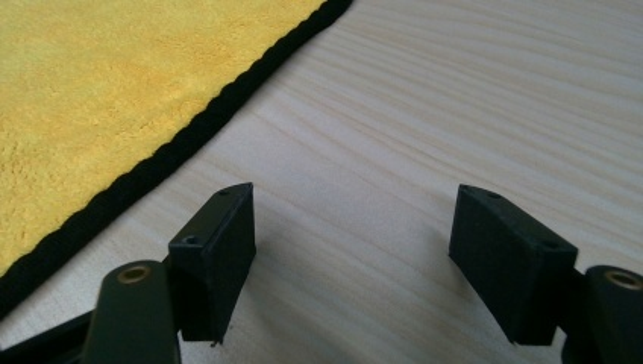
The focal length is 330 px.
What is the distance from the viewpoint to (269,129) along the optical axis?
133 mm

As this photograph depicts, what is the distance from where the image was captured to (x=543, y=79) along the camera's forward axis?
0.483 ft

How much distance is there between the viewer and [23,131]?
0.132 meters

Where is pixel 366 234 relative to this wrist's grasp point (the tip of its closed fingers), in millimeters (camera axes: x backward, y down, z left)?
(3, 9, -6)

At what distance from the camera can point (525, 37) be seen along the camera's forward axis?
6.40 inches

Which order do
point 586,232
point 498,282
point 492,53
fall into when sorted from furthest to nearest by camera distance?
point 492,53, point 586,232, point 498,282

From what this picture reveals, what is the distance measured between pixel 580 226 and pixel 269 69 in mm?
136

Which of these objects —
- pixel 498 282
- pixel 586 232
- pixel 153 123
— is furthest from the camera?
pixel 153 123

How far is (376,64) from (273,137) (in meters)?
0.062

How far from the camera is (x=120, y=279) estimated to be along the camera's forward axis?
0.205 feet

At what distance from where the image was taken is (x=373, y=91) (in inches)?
5.63

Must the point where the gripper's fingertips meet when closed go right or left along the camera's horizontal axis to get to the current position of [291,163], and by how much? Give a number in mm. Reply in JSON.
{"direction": "left", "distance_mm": 20}

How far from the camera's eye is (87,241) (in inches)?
4.25

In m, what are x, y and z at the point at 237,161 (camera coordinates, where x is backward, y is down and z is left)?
(-0.124, -0.008, 0.031)

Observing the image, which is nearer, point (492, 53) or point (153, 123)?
point (153, 123)

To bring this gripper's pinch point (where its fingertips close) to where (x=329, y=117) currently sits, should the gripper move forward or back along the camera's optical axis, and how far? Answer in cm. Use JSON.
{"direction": "forward", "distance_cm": 2.3}

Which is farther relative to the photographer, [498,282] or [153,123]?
[153,123]

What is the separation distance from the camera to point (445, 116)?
0.447 feet

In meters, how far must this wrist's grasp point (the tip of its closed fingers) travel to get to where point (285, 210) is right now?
0.021

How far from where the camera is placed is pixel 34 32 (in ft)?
0.539

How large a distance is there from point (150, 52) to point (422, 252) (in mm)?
151

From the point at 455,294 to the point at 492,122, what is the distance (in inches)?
2.93

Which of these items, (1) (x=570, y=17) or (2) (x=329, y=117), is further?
(1) (x=570, y=17)

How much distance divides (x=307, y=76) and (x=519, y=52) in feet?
0.337

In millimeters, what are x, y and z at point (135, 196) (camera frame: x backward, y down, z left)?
(-117, 5, 66)

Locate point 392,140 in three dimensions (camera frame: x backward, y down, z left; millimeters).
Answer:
(-129, -17, -28)

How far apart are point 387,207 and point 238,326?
0.200ft
